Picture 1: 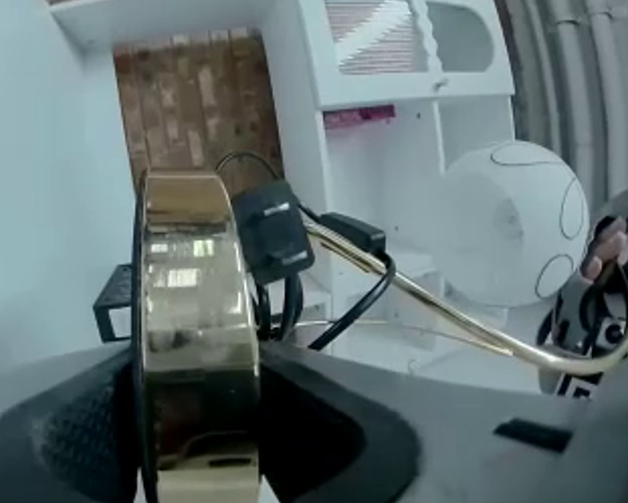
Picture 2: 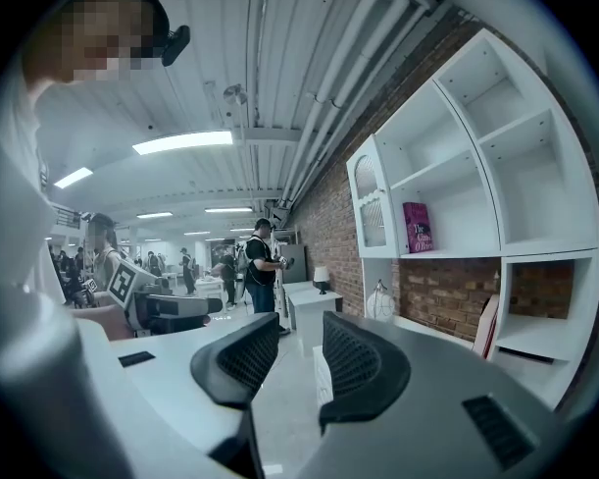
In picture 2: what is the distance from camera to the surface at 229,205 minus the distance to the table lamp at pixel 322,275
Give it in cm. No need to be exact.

about 177 cm

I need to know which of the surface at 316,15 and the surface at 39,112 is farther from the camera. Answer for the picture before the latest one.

the surface at 316,15

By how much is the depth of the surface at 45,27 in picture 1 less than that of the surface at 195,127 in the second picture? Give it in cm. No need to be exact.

105 cm

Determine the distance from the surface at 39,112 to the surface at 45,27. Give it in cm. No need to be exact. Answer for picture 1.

about 20 cm

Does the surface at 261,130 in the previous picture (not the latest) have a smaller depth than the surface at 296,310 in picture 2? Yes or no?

yes

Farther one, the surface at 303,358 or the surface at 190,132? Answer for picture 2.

the surface at 303,358

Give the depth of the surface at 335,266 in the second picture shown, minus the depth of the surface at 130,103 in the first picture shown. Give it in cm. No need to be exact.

124 cm

